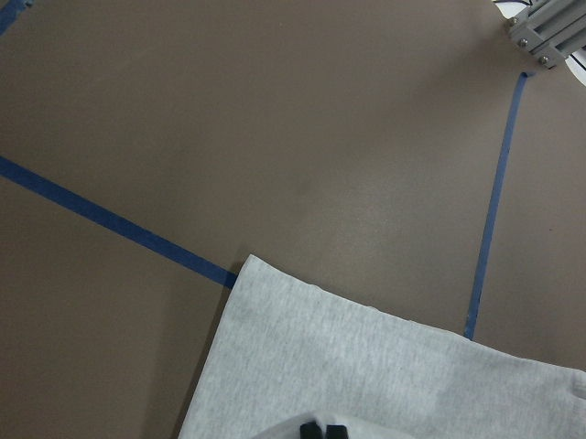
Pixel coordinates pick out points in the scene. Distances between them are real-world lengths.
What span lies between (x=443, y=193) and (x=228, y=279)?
0.208 m

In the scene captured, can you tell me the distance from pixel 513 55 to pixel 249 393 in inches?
17.43

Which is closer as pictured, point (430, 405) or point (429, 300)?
point (430, 405)

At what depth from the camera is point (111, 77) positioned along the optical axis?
0.286 meters

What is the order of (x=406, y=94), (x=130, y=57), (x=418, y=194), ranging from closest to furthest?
(x=130, y=57)
(x=418, y=194)
(x=406, y=94)

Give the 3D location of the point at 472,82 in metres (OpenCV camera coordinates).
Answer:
(0.180, -0.141, 0.429)

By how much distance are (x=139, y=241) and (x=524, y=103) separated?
0.414 metres

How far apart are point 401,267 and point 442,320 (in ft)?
0.181

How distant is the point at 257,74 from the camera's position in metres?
0.332

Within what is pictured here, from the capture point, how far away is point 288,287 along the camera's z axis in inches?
11.70

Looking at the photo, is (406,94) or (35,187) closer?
(35,187)

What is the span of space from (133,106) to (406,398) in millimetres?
280

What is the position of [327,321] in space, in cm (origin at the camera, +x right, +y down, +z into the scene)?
(2.4, 7.1, 30.3)

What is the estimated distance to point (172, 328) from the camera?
0.860 feet

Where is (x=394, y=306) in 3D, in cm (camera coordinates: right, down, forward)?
(7.8, 6.5, 32.8)

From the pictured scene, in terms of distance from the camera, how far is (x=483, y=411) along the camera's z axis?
13.00 inches

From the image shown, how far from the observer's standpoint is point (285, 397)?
0.908 ft

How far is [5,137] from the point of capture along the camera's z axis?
0.252m

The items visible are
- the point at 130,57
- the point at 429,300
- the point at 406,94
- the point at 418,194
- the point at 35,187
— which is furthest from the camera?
the point at 406,94

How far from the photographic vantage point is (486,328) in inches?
14.08

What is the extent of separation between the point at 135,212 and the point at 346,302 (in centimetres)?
15.8

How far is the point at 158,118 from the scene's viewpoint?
0.958 feet

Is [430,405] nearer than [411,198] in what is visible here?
Yes
